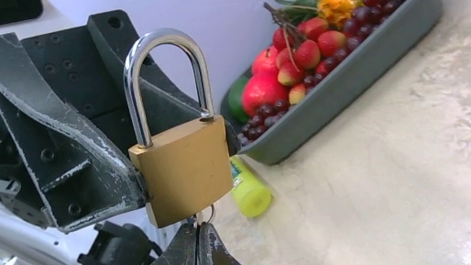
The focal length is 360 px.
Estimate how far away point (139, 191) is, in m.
0.12
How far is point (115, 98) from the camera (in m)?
0.20
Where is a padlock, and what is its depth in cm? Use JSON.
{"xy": [181, 162], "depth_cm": 12.5}
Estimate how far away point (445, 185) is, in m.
0.32
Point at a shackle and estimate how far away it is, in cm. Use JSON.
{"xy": [168, 36], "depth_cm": 11.2}
